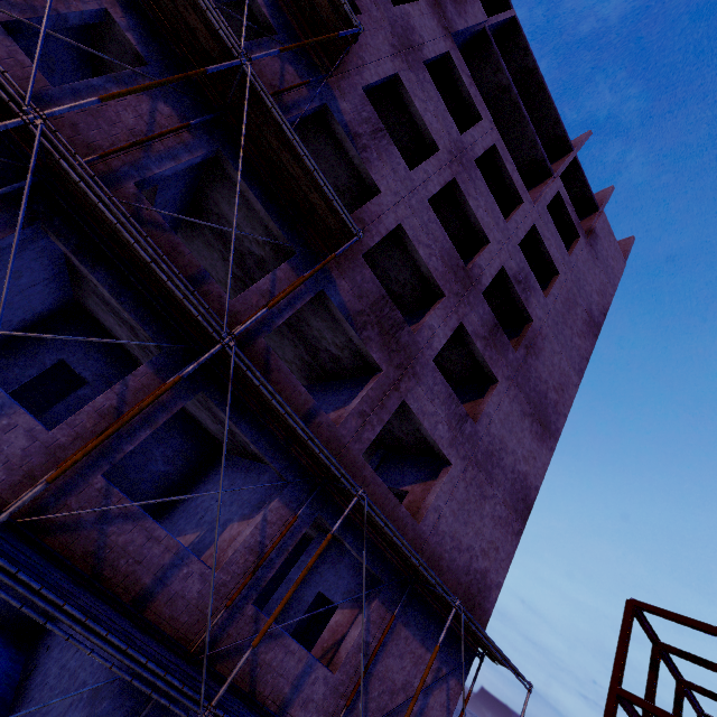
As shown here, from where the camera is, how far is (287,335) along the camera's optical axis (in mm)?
13578

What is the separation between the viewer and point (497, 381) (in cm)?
1361

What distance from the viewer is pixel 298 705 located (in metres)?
7.77

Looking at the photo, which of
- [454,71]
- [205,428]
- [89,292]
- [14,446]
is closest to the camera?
[14,446]

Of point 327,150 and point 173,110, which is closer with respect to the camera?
point 173,110

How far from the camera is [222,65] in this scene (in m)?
6.77

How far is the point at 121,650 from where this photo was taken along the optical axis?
490 cm

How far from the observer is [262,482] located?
1025 centimetres

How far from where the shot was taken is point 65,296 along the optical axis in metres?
11.5

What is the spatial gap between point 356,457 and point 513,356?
8421mm

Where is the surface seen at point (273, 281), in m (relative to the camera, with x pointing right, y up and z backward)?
(-2.06, 1.87, -8.73)

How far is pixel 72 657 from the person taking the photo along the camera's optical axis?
28.8 feet

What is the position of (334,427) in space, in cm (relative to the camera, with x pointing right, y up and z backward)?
(-62, -176, -918)

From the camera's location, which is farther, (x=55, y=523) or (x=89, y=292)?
(x=89, y=292)

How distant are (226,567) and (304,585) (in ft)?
18.4

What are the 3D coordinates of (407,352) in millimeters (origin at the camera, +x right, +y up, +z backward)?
(1497, 189, -11016)

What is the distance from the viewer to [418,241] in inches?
472

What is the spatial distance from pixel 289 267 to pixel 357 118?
19.0ft

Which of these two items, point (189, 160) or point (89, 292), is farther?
point (89, 292)

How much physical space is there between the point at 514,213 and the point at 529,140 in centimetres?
600

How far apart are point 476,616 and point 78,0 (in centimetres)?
1826

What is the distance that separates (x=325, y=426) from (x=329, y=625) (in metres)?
5.79

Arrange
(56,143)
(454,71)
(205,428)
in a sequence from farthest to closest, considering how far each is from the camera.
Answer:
(454,71) → (205,428) → (56,143)
